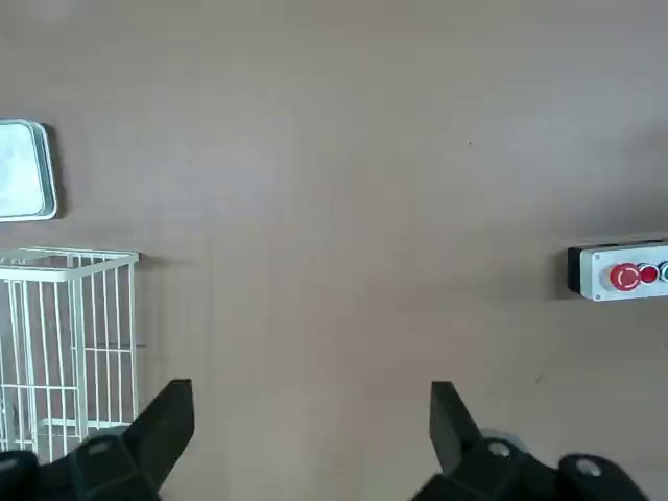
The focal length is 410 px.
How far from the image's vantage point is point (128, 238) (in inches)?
25.36

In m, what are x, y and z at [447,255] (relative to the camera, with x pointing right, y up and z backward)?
(0.174, 0.002, -0.632)

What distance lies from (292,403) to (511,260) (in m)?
0.423

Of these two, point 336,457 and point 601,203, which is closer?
point 601,203

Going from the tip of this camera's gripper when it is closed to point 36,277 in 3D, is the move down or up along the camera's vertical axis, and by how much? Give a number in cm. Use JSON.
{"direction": "up", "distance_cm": 2.6}

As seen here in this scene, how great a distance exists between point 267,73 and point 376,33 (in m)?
0.170

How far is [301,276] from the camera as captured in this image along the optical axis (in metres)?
0.644

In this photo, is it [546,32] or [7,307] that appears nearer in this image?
[546,32]

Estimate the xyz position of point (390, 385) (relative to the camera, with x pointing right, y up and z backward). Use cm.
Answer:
(9.0, -21.2, -66.3)

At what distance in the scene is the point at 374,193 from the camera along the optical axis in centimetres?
62.3

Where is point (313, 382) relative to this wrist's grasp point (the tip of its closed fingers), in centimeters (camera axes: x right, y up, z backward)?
(-2.8, -15.7, -51.0)

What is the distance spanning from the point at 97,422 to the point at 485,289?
2.246 ft

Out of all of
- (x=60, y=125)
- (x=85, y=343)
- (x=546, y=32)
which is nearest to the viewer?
(x=546, y=32)

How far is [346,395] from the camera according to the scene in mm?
668

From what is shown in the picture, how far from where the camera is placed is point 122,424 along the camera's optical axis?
68.5cm

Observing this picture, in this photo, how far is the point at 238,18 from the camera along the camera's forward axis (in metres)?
0.595

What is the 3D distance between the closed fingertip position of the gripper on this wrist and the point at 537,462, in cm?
8.1

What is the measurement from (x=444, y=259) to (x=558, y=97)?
11.50 inches

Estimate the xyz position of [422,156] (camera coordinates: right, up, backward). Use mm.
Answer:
(131, 152, -613)

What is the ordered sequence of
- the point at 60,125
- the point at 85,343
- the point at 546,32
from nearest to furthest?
1. the point at 546,32
2. the point at 60,125
3. the point at 85,343

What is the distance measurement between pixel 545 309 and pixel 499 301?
2.94 inches

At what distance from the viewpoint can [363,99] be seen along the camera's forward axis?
60.5 cm

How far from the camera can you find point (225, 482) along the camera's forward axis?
0.696 metres

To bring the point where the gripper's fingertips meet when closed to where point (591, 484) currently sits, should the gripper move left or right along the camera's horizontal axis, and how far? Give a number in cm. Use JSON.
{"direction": "right", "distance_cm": 6.1}

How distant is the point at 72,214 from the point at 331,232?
41.5cm

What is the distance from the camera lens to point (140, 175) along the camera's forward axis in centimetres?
63.0

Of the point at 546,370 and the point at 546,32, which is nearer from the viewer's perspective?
the point at 546,32
